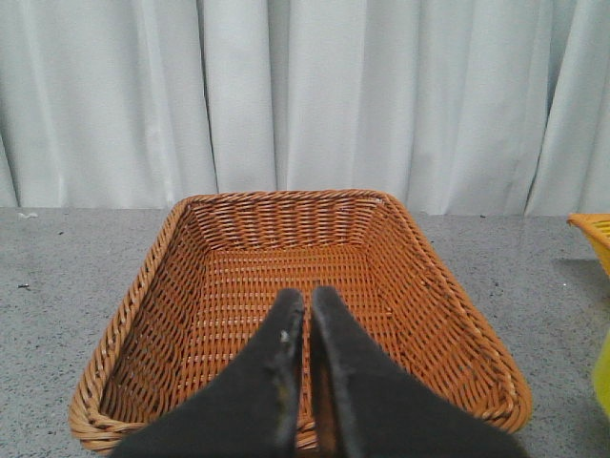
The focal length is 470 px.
<question>How big is the sideways gap from the hand to the brown wicker basket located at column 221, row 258, and which way in millimetres? Roughly is fine. Format: JSON Positive means right.</question>
<answer>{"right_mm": -84}</answer>
<question>Does the TCP fall short of the brown wicker basket after 200mm along its heading? Format: JSON</question>
<answer>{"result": true}</answer>
